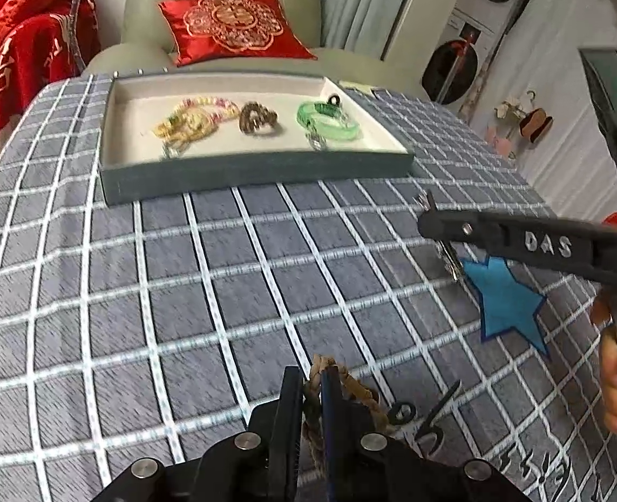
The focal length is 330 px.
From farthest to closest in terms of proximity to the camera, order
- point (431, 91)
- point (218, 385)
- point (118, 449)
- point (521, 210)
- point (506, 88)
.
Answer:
point (506, 88) > point (431, 91) > point (521, 210) > point (218, 385) > point (118, 449)

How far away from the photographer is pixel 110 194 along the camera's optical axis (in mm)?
209

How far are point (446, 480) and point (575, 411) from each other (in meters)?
0.255

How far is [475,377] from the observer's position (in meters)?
0.195

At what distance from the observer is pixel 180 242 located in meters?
0.211

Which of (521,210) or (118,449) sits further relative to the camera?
(521,210)

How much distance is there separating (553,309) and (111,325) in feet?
1.257

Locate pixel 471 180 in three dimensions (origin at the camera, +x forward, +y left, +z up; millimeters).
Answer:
(410, -220, 101)

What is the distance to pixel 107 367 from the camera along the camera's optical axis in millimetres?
143

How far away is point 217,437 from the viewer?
13.5cm

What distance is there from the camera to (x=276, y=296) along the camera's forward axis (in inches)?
7.91

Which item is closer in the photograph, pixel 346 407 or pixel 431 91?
pixel 346 407

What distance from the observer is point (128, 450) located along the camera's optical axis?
0.389ft

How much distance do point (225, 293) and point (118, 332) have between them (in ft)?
0.222

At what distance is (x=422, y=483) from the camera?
54 millimetres

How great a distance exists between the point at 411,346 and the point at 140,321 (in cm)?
16.6

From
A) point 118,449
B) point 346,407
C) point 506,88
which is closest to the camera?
point 346,407

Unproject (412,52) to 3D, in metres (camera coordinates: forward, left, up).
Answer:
(1.234, -0.447, 0.887)

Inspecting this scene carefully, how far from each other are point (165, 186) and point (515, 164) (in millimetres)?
2506

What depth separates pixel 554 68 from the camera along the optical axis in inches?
61.50

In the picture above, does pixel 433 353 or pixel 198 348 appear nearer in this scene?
pixel 198 348

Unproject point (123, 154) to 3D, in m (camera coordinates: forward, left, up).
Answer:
(0.257, 0.164, 0.090)

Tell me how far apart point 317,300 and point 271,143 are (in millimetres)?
182
